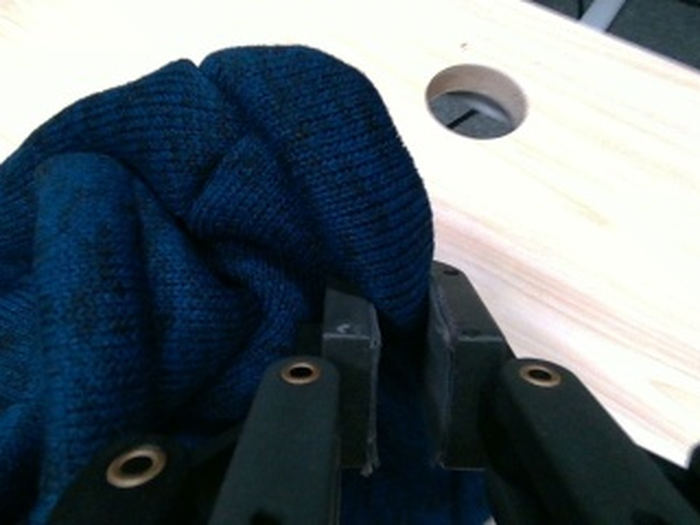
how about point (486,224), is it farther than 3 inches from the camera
Yep.
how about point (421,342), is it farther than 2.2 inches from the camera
Yep.
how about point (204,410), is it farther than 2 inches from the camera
Yep.
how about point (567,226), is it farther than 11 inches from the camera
Nope.
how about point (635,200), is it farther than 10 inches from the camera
Nope.
